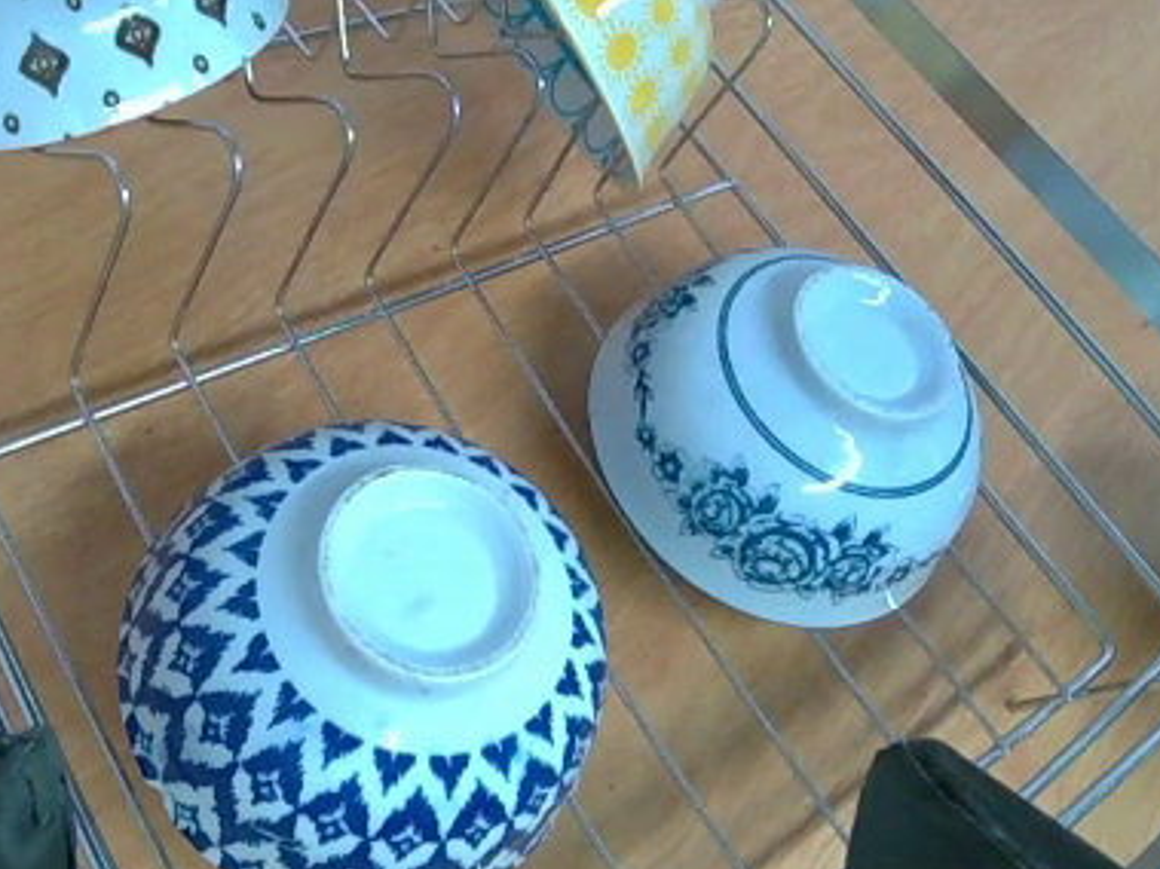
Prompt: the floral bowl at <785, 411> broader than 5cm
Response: yes

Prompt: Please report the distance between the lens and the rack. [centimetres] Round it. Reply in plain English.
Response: Along the camera's viewing axis, the rack is 40cm out.

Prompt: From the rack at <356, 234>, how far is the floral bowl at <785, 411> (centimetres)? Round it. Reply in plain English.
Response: The vector from the rack at <356, 234> to the floral bowl at <785, 411> has a length of 16cm.

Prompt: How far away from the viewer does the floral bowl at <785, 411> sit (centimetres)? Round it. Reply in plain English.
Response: From the lens, the floral bowl at <785, 411> is about 31cm away.

